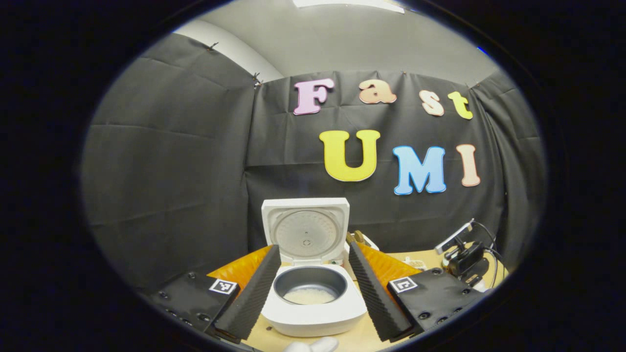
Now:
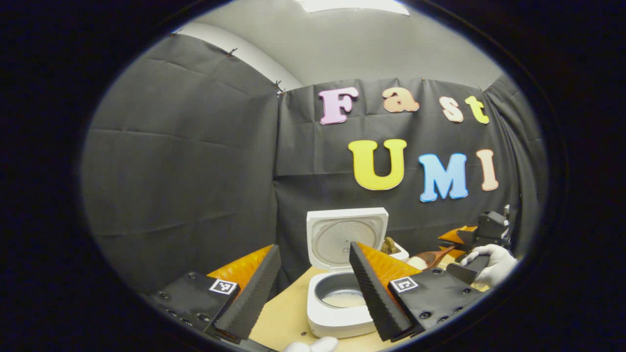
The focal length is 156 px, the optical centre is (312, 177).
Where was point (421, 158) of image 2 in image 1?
[396, 150]
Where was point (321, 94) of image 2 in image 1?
[296, 85]
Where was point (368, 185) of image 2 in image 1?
[338, 176]
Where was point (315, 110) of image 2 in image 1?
[289, 101]
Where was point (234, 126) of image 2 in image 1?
[207, 117]
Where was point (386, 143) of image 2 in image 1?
[359, 133]
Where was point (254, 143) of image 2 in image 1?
[226, 134]
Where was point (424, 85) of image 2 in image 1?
[404, 79]
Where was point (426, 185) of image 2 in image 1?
[401, 178]
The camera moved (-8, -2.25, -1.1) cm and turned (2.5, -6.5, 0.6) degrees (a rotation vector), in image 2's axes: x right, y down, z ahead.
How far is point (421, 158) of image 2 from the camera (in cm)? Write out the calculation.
Match in image 1: (396, 150)
Lens distortion: too large to triangulate
Depth by eye ≈ 79.3 cm
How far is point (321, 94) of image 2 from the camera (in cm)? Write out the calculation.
Match in image 1: (296, 85)
Lens distortion: too large to triangulate
Depth by eye ≈ 110.8 cm
